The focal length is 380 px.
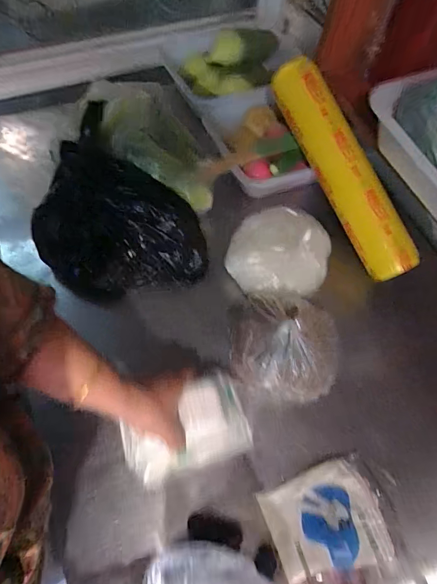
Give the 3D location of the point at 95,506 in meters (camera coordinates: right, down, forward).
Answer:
(-0.175, 0.303, 0.542)

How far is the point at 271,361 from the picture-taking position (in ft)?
1.781

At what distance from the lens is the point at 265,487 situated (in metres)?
0.545

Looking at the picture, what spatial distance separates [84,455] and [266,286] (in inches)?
15.07

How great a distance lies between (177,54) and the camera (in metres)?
0.987

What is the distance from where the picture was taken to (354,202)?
66.8 centimetres

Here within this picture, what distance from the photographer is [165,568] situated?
387 millimetres

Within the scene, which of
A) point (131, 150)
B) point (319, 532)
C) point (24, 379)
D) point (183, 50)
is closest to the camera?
point (24, 379)

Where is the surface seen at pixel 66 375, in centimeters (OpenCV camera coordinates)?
(-16.0, 8.8, 40.2)

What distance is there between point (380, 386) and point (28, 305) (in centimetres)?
62.3

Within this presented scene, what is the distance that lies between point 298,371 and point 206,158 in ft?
1.356

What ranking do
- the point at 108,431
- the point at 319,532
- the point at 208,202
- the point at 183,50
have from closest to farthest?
1. the point at 319,532
2. the point at 108,431
3. the point at 208,202
4. the point at 183,50

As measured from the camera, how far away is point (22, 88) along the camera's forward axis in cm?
91.9

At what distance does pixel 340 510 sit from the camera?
511mm

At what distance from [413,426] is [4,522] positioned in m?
0.633

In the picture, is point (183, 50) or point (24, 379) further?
point (183, 50)

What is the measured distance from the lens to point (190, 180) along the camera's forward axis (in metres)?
0.677

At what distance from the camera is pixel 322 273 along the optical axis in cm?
69.3

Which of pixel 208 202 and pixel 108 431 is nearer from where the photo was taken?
pixel 108 431

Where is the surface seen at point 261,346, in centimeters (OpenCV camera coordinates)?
(6.2, 7.8, 54.9)

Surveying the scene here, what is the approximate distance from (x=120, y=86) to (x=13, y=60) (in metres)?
0.287

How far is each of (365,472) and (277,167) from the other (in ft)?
1.756

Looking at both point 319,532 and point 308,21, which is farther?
point 308,21
